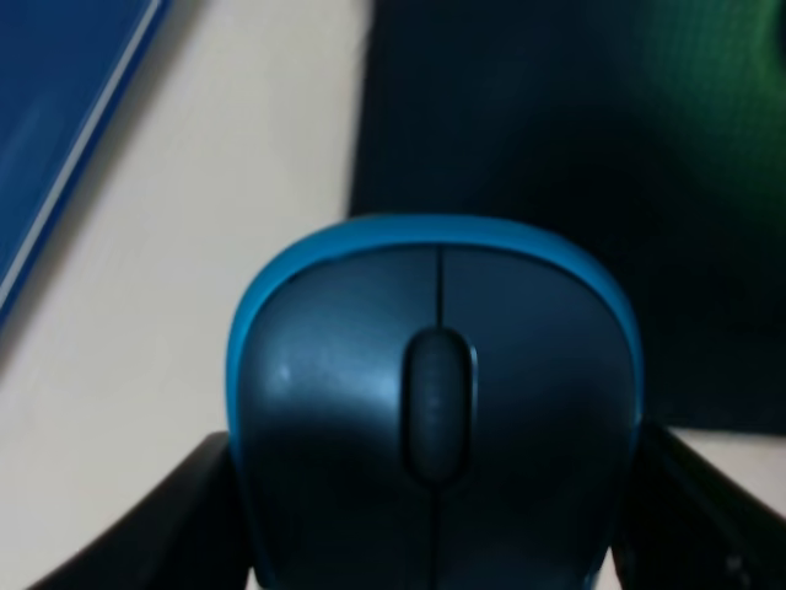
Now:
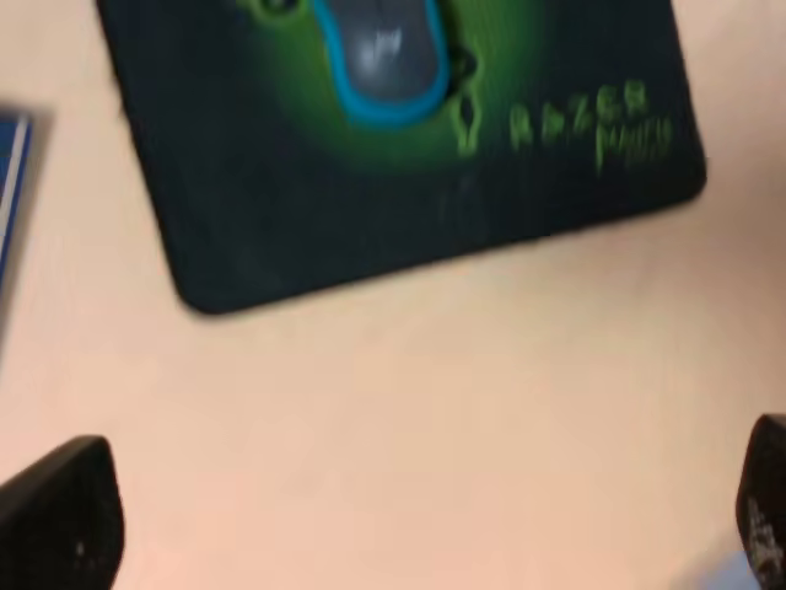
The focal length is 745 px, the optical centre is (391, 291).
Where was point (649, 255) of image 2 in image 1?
out of view
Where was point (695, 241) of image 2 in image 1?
out of view
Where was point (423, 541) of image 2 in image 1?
out of view
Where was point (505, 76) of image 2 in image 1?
out of view
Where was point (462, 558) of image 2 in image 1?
out of view
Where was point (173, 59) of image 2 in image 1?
out of view
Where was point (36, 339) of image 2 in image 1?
[126, 300]
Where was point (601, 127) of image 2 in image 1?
out of view
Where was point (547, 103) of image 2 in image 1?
out of view
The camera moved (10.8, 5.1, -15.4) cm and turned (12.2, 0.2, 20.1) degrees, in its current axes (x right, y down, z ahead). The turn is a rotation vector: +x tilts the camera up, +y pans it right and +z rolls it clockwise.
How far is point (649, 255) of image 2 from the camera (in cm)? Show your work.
Match in image 1: out of view, so can't triangulate
Estimated depth ≈ 39.4 cm
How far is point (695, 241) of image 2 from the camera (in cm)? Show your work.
Match in image 1: out of view, so can't triangulate
Estimated depth ≈ 39.6 cm
